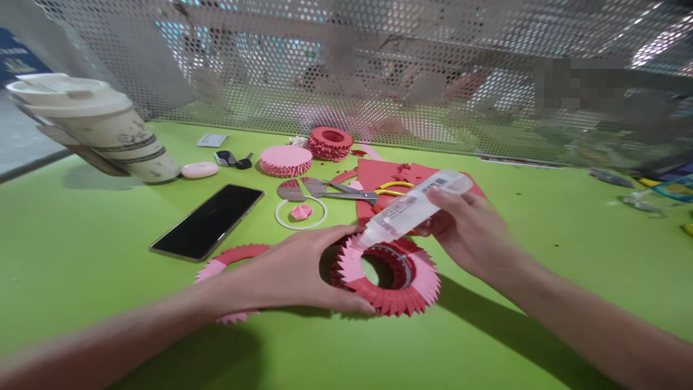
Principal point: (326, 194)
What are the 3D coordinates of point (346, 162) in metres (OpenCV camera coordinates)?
(0.051, -0.107, 0.435)

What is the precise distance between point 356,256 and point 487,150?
0.699 meters

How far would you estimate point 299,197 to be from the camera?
1.057ft

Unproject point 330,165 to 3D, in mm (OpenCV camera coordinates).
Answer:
(10, -96, 421)

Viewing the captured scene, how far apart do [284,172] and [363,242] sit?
0.244 metres

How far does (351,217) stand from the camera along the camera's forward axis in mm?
306

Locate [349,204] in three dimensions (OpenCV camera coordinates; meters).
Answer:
(0.043, 0.025, 0.325)

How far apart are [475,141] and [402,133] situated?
0.274 metres

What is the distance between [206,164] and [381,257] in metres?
0.390

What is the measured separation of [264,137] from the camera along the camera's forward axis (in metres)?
0.475

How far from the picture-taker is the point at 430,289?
17.4 cm

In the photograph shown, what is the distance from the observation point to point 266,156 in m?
0.357

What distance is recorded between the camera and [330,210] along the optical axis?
31.2cm

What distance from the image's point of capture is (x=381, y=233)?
0.188 meters

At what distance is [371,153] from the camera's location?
0.488 meters

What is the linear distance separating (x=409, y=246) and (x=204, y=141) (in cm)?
52.8

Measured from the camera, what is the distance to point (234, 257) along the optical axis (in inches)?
8.95
